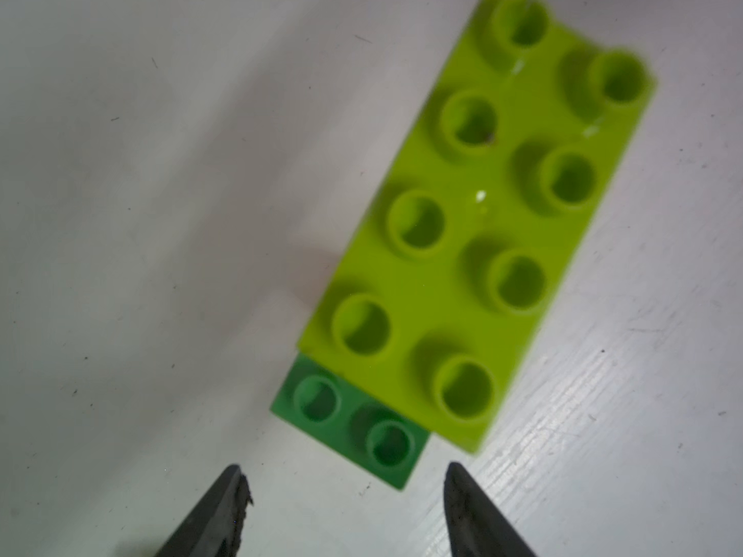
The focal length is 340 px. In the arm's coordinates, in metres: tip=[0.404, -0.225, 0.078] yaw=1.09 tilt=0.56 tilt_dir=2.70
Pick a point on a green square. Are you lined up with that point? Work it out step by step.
Green square: pixel (387, 450)
Where the gripper would land: (350, 413)
Offset right in the picture ≈ 0.009 m
Offset up in the picture ≈ 0.017 m (measured in the arm's xy plane; from this camera angle, the point appears below the landing spot)
Picture right, in the arm's axes = (cos(yaw), sin(yaw)) = (cos(1.09), sin(1.09)) = (0.462, 0.887)
Picture up, in the arm's axes = (-sin(yaw), cos(yaw)) = (-0.887, 0.462)
Move = offset right × picture right + offset up × picture up = 0.009 × (0.462, 0.887) + 0.017 × (-0.887, 0.462) = (-0.011, 0.016) m
New position = tip + move = (0.404, -0.225) + (-0.011, 0.016) = (0.393, -0.209) m
Distance to move = √((-0.011)² + 0.016²) = 0.019 m
Lined up (within 0.02 m)? 0.019 < 0.02, so yes
